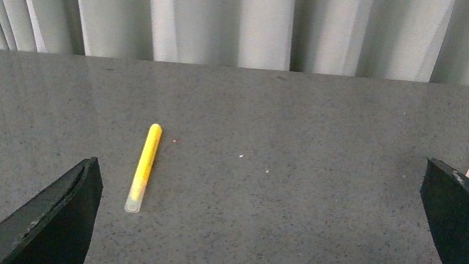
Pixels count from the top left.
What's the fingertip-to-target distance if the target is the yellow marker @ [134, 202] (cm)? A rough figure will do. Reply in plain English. The distance separating the yellow marker @ [134, 202] from the fingertips is 34 cm.
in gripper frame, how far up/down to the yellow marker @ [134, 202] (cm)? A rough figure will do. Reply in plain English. The TCP, moving up or down in the gripper's own frame to center on the yellow marker @ [134, 202], needs to go 24 cm down.
